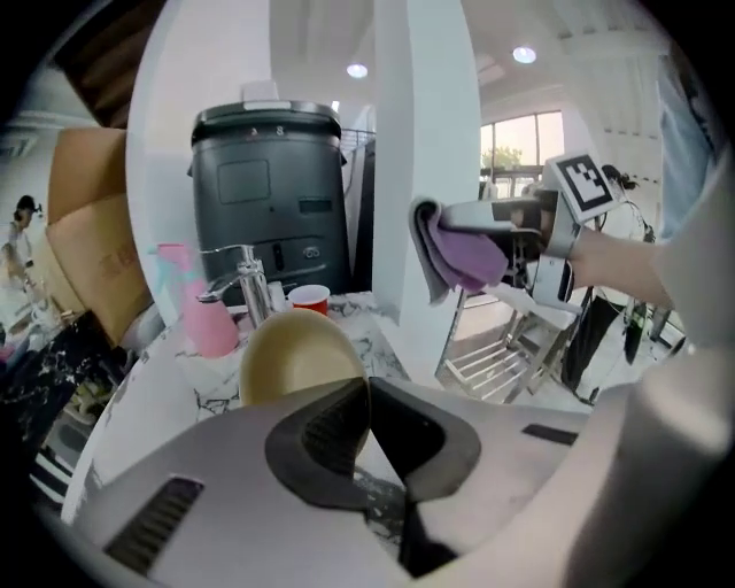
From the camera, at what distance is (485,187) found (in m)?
0.96

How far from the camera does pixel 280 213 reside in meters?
0.48

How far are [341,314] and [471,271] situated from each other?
0.26 m

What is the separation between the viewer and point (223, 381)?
20.5 centimetres

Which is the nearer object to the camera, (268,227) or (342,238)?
(268,227)

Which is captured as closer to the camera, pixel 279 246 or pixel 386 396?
pixel 386 396

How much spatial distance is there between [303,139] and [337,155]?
0.452ft

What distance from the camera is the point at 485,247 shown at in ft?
0.49

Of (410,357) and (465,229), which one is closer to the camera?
(465,229)

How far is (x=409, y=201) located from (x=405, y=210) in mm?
23

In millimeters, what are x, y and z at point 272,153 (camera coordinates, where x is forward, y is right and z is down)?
(398, -278, -420)

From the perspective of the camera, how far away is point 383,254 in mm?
503

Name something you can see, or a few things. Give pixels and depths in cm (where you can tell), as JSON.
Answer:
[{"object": "faucet", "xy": [246, 283], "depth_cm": 23.4}, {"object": "cloth", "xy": [462, 255], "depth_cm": 16.1}, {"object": "white column", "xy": [419, 138], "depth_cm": 27.8}, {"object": "bowl", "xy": [298, 356]}, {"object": "red cup", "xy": [307, 300], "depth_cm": 27.9}, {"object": "pink bottle", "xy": [207, 319], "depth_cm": 21.9}]

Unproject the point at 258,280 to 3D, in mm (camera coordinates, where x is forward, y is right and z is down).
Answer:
(246, -167, -20)

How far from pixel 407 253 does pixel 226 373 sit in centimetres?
41.6

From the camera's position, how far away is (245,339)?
0.944 feet

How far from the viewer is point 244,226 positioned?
44.9 cm

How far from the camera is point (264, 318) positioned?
0.893 ft
